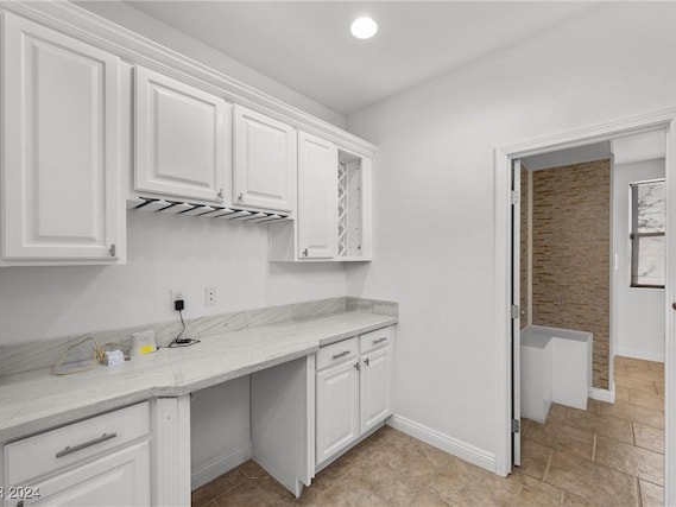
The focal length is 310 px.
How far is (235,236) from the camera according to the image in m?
2.21

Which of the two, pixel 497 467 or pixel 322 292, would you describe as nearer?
pixel 497 467

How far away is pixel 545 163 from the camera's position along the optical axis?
9.77 feet

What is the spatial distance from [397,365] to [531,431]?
3.95 feet

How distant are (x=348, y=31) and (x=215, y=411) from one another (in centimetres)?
257

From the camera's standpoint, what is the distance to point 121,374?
1.41 meters

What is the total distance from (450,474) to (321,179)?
2.23 meters

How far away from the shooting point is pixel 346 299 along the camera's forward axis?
117 inches

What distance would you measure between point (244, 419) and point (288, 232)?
53.3 inches

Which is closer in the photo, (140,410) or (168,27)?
(140,410)

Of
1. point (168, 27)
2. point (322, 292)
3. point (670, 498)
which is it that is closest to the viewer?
point (670, 498)

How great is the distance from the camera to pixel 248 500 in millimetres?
1882

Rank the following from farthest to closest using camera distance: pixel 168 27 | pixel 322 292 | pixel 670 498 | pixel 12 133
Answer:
pixel 322 292 → pixel 168 27 → pixel 670 498 → pixel 12 133

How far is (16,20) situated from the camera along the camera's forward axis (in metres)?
1.22

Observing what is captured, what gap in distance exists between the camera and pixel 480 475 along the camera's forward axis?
202cm

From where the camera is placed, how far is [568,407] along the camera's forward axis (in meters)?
2.85

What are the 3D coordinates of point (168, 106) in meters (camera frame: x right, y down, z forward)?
(-0.84, -0.74, 1.61)

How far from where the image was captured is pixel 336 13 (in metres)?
1.79

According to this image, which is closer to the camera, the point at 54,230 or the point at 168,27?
the point at 54,230

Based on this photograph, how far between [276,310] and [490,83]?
7.29 ft

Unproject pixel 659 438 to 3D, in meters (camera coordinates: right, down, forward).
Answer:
(2.46, 1.41, 2.27)

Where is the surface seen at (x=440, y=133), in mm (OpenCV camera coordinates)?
(787, -916, 2358)

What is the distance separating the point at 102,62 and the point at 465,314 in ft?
8.02
